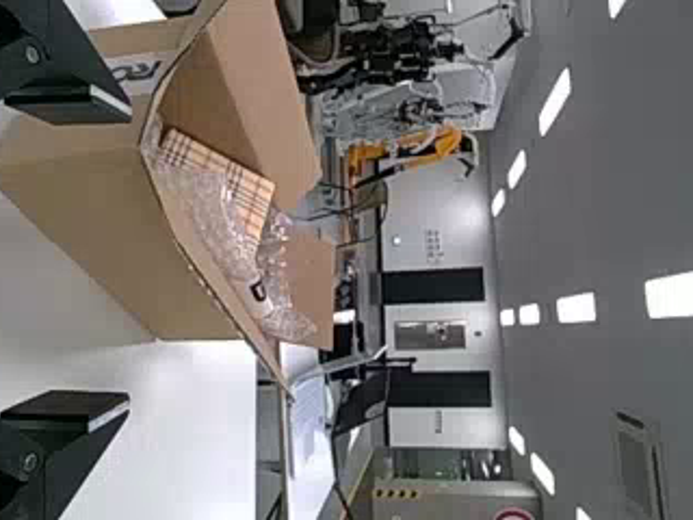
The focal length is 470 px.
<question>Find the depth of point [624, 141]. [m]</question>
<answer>3.80</answer>
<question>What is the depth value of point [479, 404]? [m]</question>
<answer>9.18</answer>
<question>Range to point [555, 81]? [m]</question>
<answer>5.46</answer>
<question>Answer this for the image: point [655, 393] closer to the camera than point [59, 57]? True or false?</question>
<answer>False.</answer>
